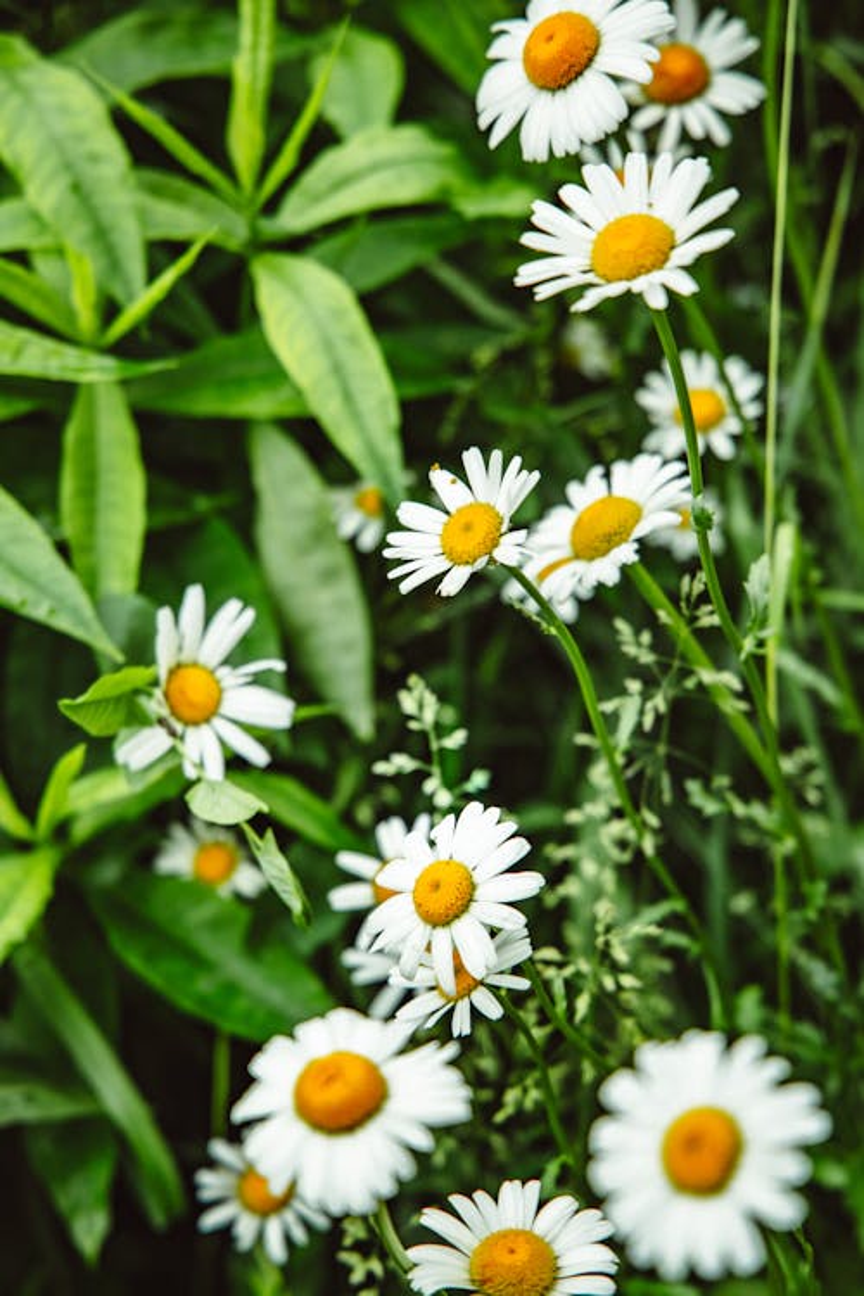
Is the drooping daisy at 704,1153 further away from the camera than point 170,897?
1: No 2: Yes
1
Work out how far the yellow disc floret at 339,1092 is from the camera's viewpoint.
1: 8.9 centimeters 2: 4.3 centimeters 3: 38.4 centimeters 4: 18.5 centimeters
3
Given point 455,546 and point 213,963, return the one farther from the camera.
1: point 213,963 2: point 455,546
1
